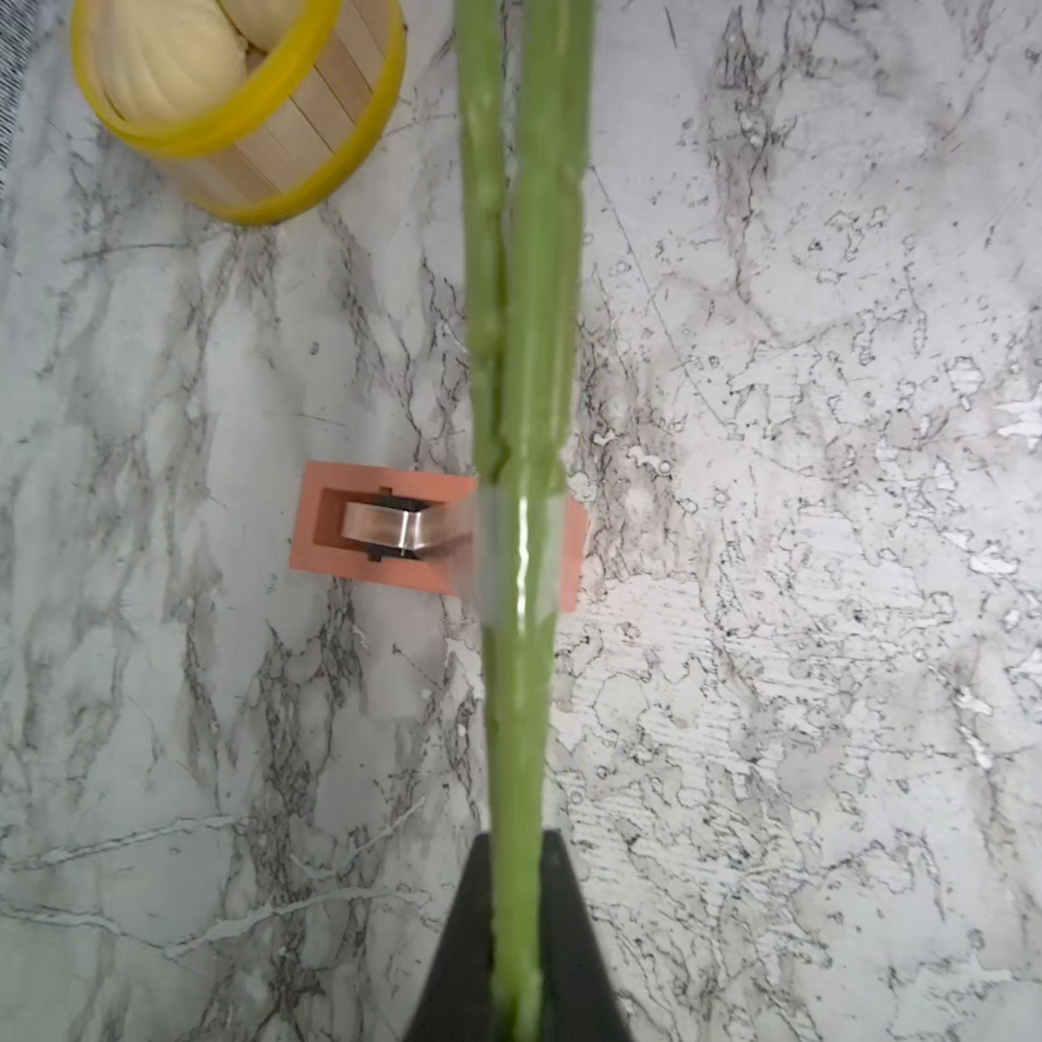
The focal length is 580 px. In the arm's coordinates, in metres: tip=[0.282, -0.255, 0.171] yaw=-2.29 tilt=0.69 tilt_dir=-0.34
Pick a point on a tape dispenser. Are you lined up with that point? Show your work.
Tape dispenser: at (347, 527)
Going straight down, the gripper lands at: (614, 721)
Error right in the image ~ -0.090 m
Error up in the image ~ 0.073 m
Image right, in the arm's axes = (cos(yaw), sin(yaw)) = (cos(-2.29), sin(-2.29)) = (-0.659, -0.752)
Image up, in the arm's axes = (-sin(yaw), cos(yaw)) = (0.752, -0.659)
Move = error right * image right + error up * image up = -0.090 * (-0.659, -0.752) + 0.073 * (0.752, -0.659) = (0.114, 0.020) m
Goal = tip + move = (0.282, -0.255) + (0.114, 0.020) = (0.396, -0.235) m
Length of the move = sqrt(0.114**2 + 0.020**2) = 0.116 m
Lined up (within 0.02 m)? 0.116 >= 0.02, so no
